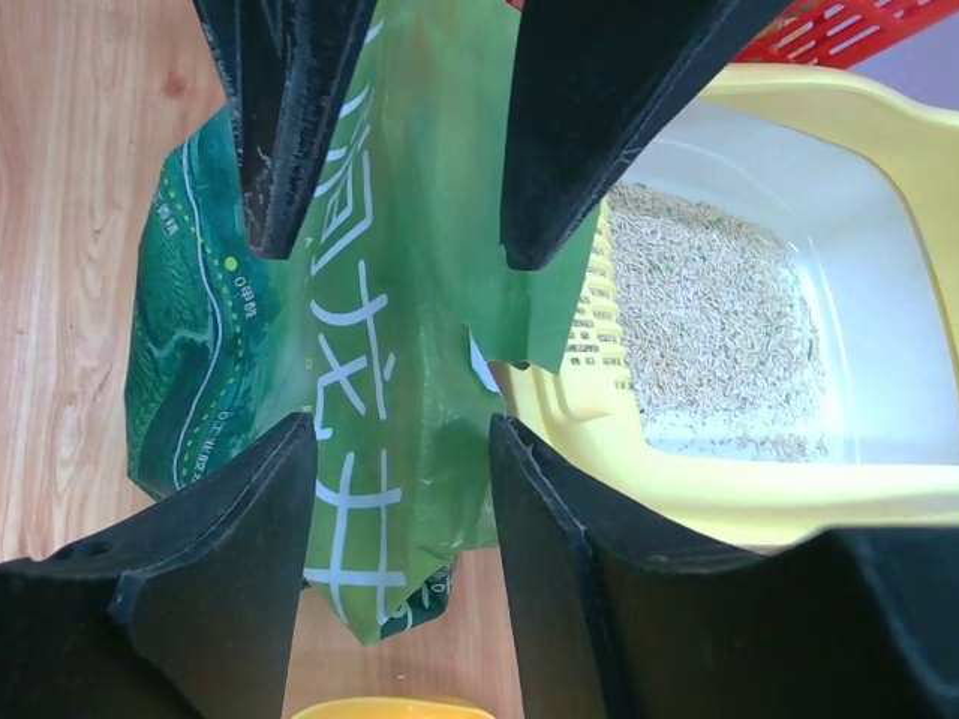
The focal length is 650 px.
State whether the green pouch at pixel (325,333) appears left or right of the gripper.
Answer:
left
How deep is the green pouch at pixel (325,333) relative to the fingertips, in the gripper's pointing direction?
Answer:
0.036 m
